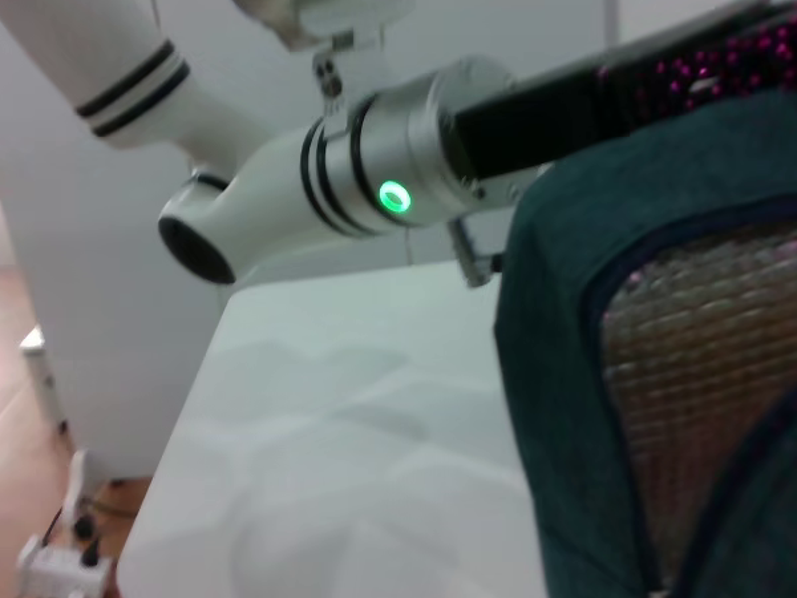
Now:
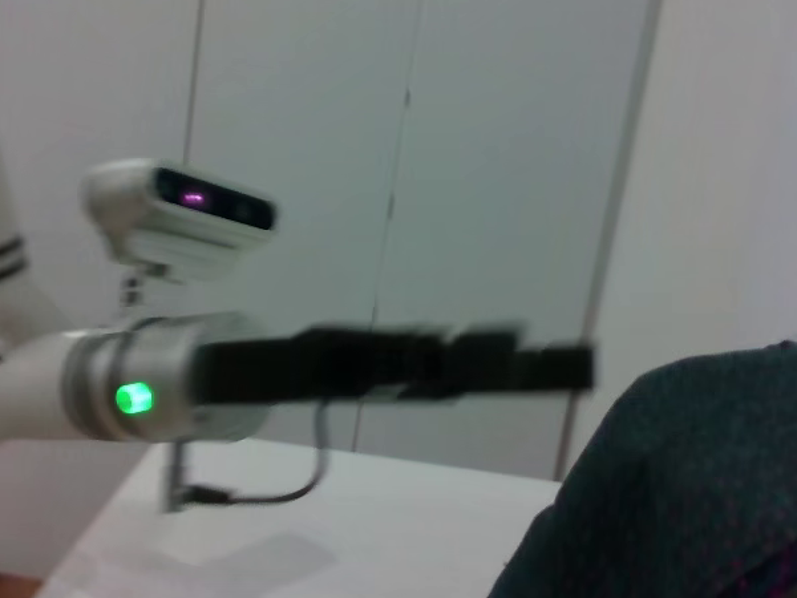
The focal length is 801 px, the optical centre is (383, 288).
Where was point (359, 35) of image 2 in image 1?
out of view
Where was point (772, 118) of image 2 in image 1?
out of view
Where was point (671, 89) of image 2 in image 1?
out of view
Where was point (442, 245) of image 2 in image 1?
[451, 47]
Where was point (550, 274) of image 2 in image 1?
[569, 45]
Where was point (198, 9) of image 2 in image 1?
out of view
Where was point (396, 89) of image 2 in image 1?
out of view
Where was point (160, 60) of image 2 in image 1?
out of view
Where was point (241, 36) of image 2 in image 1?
out of view
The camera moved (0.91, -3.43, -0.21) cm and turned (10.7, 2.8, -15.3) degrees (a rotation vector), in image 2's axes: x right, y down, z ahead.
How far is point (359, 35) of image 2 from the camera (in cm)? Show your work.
In image 1: out of view, so can't triangulate
Depth ≈ 124.9 cm
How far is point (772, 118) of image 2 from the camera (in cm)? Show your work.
In image 1: out of view, so can't triangulate
Depth ≈ 85.5 cm
